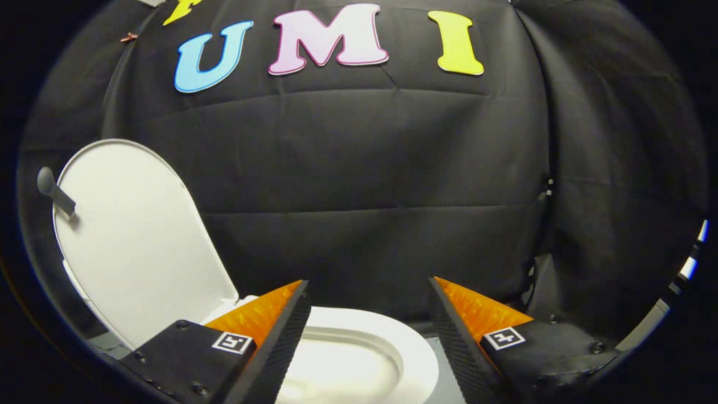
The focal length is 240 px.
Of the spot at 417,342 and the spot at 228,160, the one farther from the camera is the spot at 228,160.
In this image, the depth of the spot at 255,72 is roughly 59 cm.
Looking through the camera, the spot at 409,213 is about 68 cm away.
